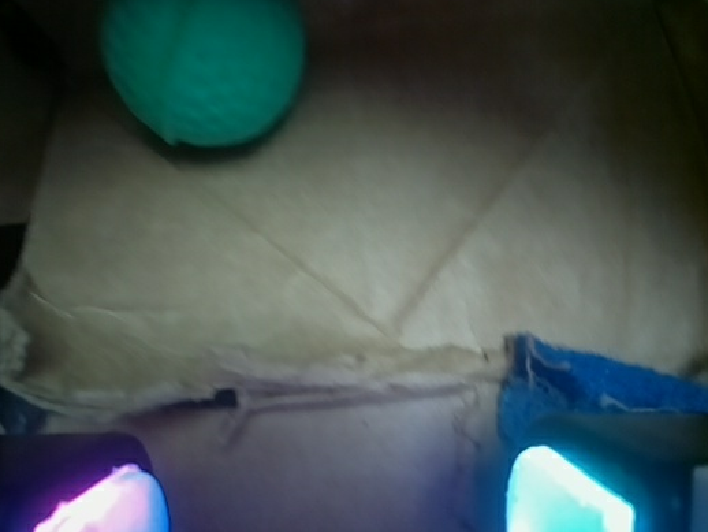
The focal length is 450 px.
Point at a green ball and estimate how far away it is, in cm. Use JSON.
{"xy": [204, 41], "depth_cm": 8.3}
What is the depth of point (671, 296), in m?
0.089
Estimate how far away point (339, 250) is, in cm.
10.0
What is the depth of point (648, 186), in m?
0.093
